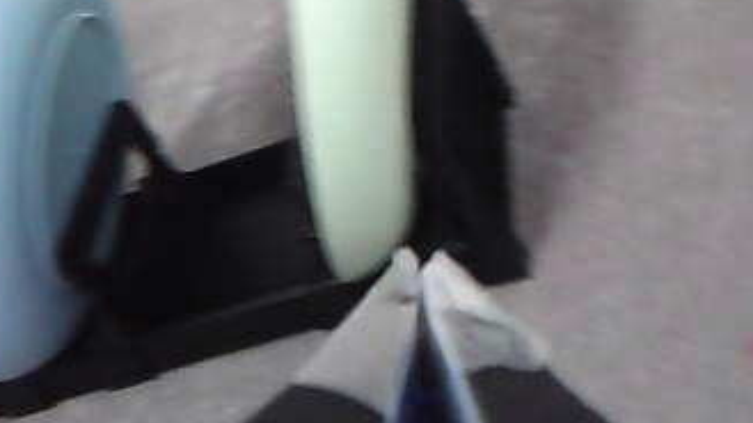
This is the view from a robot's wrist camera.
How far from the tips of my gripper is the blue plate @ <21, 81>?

~291 mm.

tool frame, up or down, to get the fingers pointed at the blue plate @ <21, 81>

Down.

